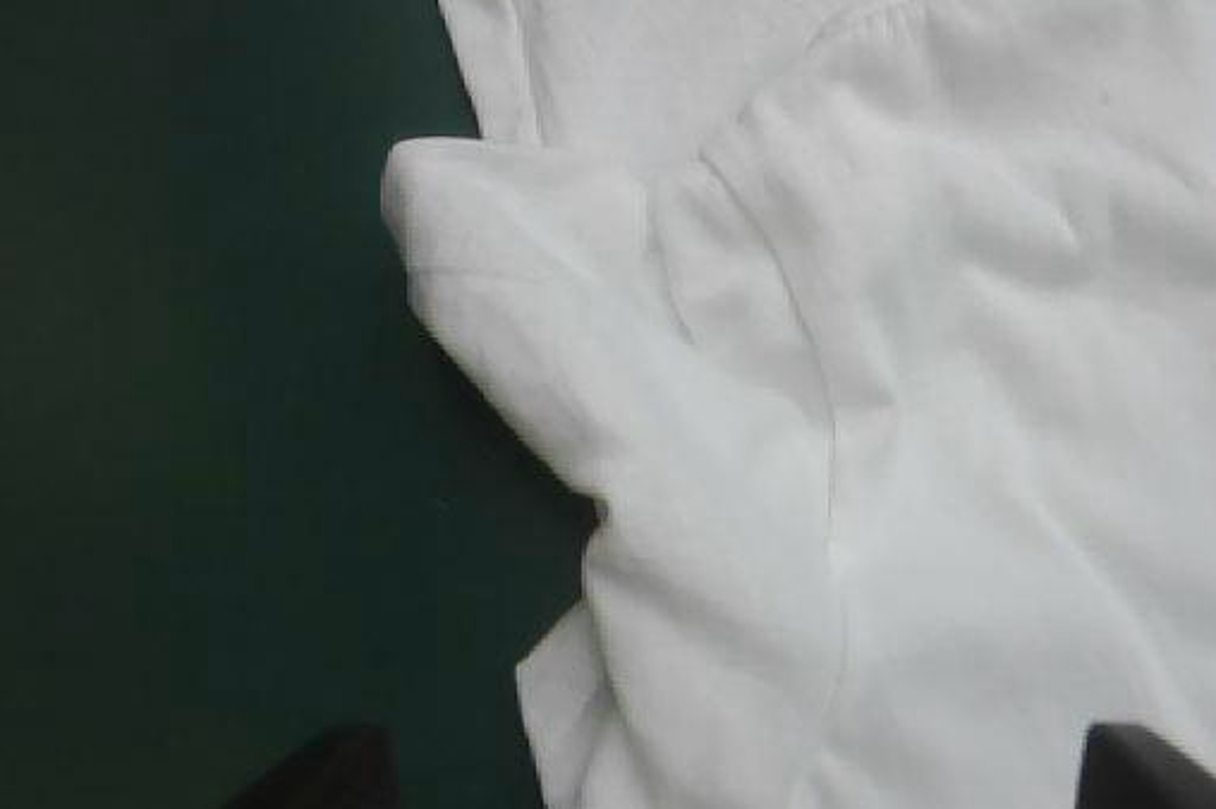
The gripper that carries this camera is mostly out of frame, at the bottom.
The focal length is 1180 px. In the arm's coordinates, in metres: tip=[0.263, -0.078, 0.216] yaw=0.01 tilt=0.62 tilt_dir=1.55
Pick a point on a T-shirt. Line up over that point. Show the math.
T-shirt: at (1040, 386)
Spot straight below the gripper: (732, 806)
Gap right in the picture ~ 0.074 m
Gap up in the picture ~ 0.091 m
Picture right, in the arm's axes = (cos(yaw), sin(yaw)) = (cos(0.01), sin(0.01)) = (1.000, 0.010)
Picture up, in the arm's axes = (-sin(yaw), cos(yaw)) = (-0.010, 1.000)
Move = gap right * picture right + gap up * picture up = 0.074 * (1.000, 0.010) + 0.091 * (-0.010, 1.000) = (0.073, 0.092) m
Goal = tip + move = (0.263, -0.078) + (0.073, 0.092) = (0.336, 0.014) m
Length of the move = sqrt(0.073**2 + 0.092**2) = 0.117 m
Lined up to begin with (within 0.02 m)? 0.117 >= 0.02, so no
